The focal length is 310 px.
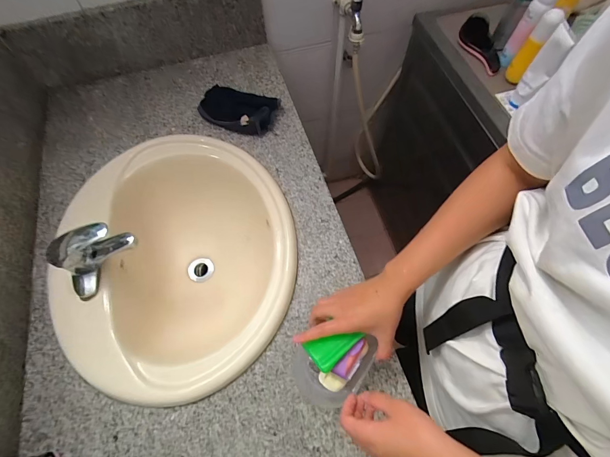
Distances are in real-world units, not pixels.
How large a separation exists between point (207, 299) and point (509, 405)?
1.844ft

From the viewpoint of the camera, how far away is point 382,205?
1.413 metres

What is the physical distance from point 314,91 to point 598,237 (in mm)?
1004

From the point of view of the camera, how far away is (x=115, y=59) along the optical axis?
788mm

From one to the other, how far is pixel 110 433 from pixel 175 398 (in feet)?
0.356

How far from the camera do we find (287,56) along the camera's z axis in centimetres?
92.5

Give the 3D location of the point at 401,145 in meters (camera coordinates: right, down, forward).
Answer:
(0.365, -0.316, 1.176)

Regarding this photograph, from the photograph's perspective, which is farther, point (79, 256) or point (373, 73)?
point (373, 73)

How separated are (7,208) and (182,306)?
0.361m

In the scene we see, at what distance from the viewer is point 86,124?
748 millimetres

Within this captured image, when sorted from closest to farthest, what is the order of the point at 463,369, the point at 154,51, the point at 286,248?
the point at 463,369 → the point at 286,248 → the point at 154,51

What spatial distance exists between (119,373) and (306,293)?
0.328 meters

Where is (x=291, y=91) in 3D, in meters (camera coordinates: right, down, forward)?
(-0.045, -0.466, 1.053)

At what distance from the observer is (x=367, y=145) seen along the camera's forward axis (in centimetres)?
123.4

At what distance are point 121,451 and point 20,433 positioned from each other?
163mm

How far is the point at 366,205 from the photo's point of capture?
1443 mm

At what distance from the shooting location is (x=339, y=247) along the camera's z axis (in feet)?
1.945

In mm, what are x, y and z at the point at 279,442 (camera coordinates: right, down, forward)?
(-38, 319, 461)

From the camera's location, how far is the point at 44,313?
0.560 metres

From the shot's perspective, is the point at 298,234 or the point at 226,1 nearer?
the point at 298,234

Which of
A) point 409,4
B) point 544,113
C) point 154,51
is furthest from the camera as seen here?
point 409,4

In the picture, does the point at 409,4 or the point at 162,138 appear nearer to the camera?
the point at 162,138

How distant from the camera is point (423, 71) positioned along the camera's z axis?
92.1cm
